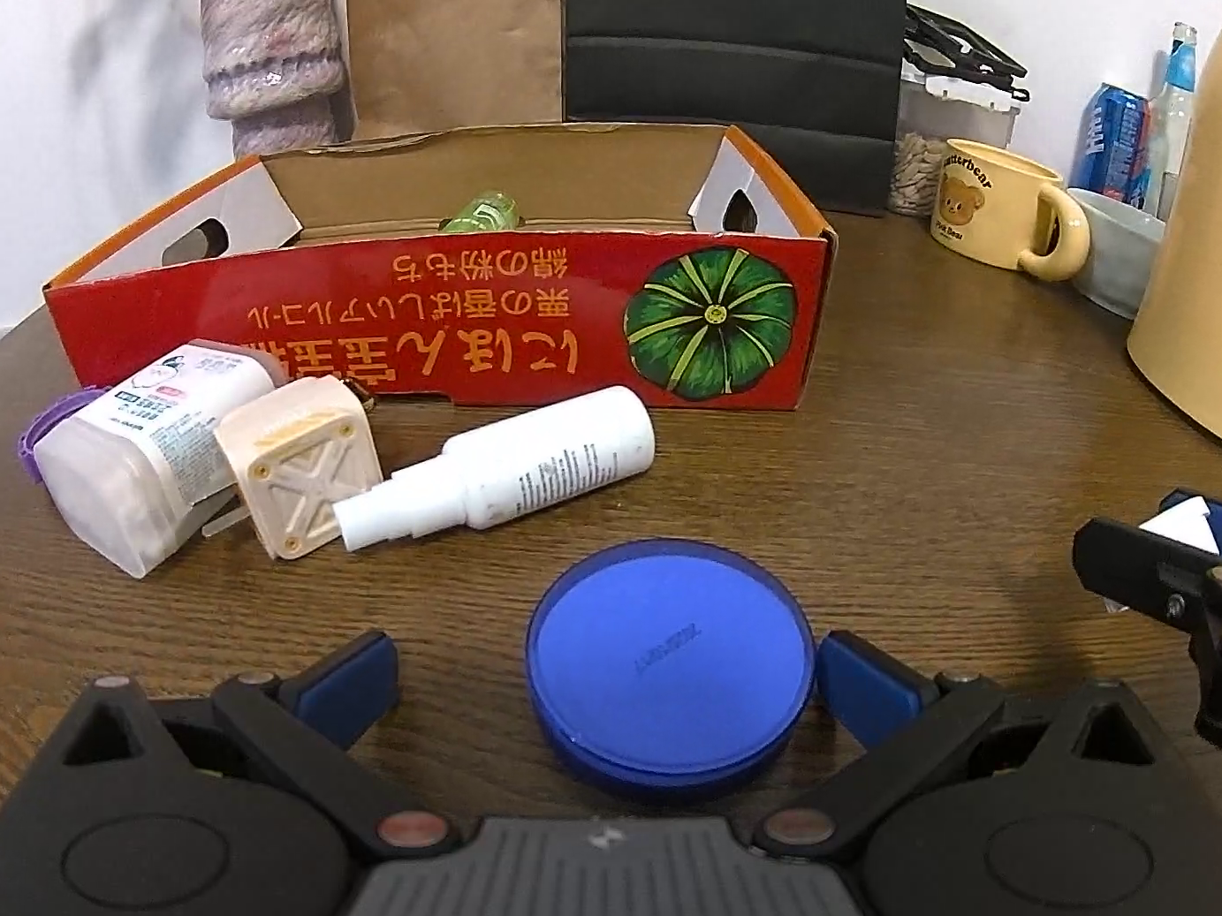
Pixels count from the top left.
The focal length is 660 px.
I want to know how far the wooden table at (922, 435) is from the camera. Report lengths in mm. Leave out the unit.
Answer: 239
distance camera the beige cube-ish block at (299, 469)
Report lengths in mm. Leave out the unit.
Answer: 174
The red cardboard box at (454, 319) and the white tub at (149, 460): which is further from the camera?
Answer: red cardboard box
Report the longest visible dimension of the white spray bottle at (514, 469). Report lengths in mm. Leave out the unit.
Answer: 98
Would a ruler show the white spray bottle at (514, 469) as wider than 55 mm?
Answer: No
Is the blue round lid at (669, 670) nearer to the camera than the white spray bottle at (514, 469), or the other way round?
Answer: blue round lid
